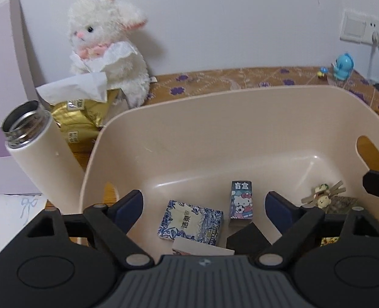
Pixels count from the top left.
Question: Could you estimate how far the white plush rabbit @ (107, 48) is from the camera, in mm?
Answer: I'd say 342 mm.

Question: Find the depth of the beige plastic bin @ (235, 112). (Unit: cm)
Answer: 24.2 cm, roughly.

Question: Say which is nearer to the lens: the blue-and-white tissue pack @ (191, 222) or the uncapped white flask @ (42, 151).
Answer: Should be the uncapped white flask.

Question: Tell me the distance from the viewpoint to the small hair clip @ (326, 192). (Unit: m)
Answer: 0.243 m.

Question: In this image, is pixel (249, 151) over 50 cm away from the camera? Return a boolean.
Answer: False

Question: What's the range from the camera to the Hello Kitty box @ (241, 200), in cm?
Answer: Its depth is about 24.5 cm.

